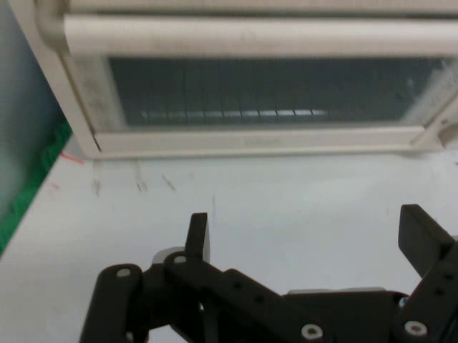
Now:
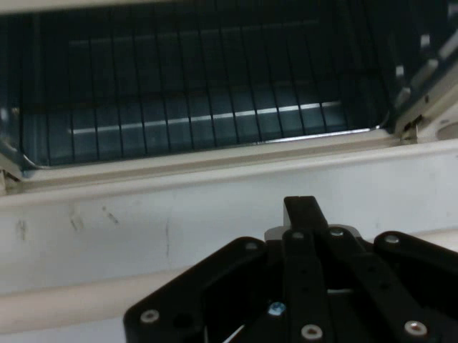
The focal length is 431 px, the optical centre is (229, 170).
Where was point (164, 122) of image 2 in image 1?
[219, 113]
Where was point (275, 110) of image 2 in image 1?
[310, 112]
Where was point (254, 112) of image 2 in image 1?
[292, 112]
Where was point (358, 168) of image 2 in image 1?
[375, 166]
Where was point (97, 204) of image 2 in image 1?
[159, 174]
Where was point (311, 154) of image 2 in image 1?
[338, 147]
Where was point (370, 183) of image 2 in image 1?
[384, 178]
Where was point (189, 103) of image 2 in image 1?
[240, 101]
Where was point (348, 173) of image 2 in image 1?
[367, 169]
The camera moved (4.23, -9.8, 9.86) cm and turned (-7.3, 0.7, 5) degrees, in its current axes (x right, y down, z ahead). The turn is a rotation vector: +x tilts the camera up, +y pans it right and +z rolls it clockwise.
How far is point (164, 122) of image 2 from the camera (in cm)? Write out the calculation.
Same point in image 1: (219, 113)
Lens distortion: small
Corrected for the turn = (219, 113) rotated by (7.3, -0.7, -5) degrees = (206, 57)
Parallax in y = 57 − 122 = -65 px
Pixels from centre = 57 − 170 = -113 px
Depth = (focal length × move down − pixels from centre × move ahead) ÷ parallax = (431 × (-9.8) − (-113) × 9.86) ÷ (-65) = (-4223.8 − (-1114.18)) ÷ (-65) = -3109.62 ÷ (-65) = 47.8 cm
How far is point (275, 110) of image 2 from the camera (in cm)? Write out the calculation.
Same point in image 1: (310, 112)
Lens distortion: small
Corrected for the turn = (310, 112) rotated by (7.3, -0.7, -5) degrees = (299, 48)
Parallax in y = 48 − 110 = -62 px
Pixels from centre = 48 − 170 = -122 px
Depth = (focal length × move down − pixels from centre × move ahead) ÷ parallax = (431 × (-9.8) − (-122) × 9.86) ÷ (-62) = (-4223.8 − (-1202.92)) ÷ (-62) = -3020.88 ÷ (-62) = 48.7 cm
